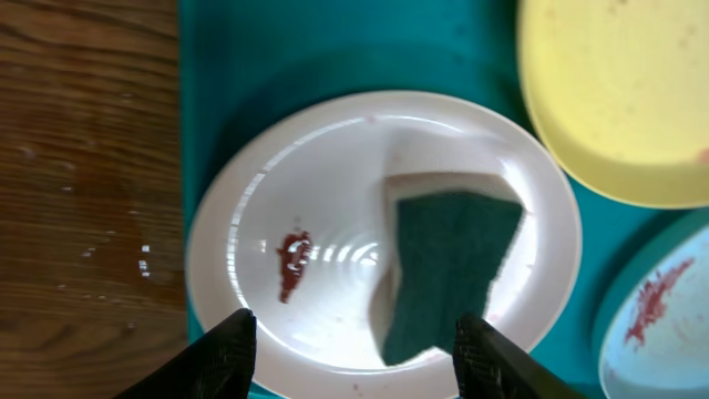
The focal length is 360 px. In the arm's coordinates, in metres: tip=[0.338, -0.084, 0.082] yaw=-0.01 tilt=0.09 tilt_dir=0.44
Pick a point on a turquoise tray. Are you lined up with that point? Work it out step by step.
Turquoise tray: at (281, 54)
Spot straight below the gripper: (341, 198)
Gap right in the picture ≈ -0.024 m
Gap up in the picture ≈ 0.064 m
Picture right, in the arm's axes = (cos(yaw), sin(yaw)) = (cos(-0.01), sin(-0.01)) = (1.000, -0.010)
Picture up, in the arm's axes = (-sin(yaw), cos(yaw)) = (0.010, 1.000)
Move = gap right × picture right + gap up × picture up = -0.024 × (1.000, -0.010) + 0.064 × (0.010, 1.000) = (-0.023, 0.064) m
Target = tip + move = (0.338, -0.084) + (-0.023, 0.064) = (0.315, -0.020) m
Distance to move = √((-0.023)² + 0.064²) = 0.068 m
Lined up (within 0.02 m)? 0.068 ≥ 0.02, so no
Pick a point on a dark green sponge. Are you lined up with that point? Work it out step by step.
Dark green sponge: at (456, 226)
Spot straight below the gripper: (341, 198)
Gap right in the picture ≈ 0.047 m
Gap up in the picture ≈ -0.001 m
Picture right, in the arm's axes = (cos(yaw), sin(yaw)) = (cos(-0.01), sin(-0.01)) = (1.000, -0.010)
Picture up, in the arm's axes = (-sin(yaw), cos(yaw)) = (0.010, 1.000)
Move = gap right × picture right + gap up × picture up = 0.047 × (1.000, -0.010) + (-0.001) × (0.010, 1.000) = (0.047, -0.001) m
Target = tip + move = (0.338, -0.084) + (0.047, -0.001) = (0.385, -0.085) m
Distance to move = √(0.047² + (-0.001)²) = 0.047 m
Lined up (within 0.02 m)? 0.047 ≥ 0.02, so no
